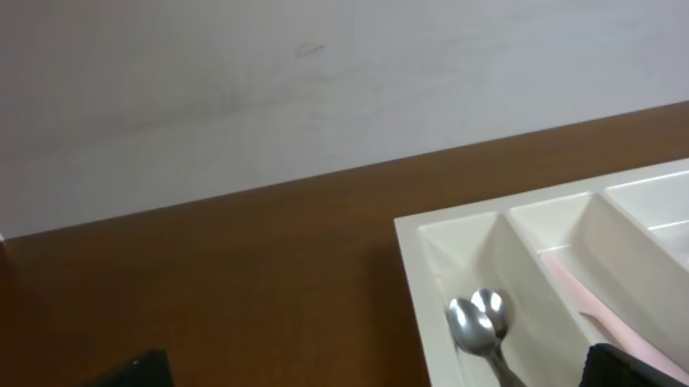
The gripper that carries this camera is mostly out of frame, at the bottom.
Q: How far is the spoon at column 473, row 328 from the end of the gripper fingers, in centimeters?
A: 22.5 centimeters
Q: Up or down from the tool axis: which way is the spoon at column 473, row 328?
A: down
